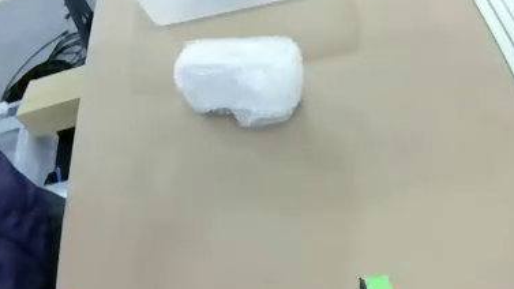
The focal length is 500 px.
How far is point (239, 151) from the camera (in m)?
0.60
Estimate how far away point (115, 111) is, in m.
0.69
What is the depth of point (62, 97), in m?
1.72
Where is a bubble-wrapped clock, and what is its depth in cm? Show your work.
Location: (240, 79)
Opposite edges: (175, 81), (303, 81)
Size in the image = 303 - 175 = 128 px
Actual size ≈ 15.5 cm
Depth = focal length · actual size / size in the image = 500 · 15.5 / 128 = 60.5 cm
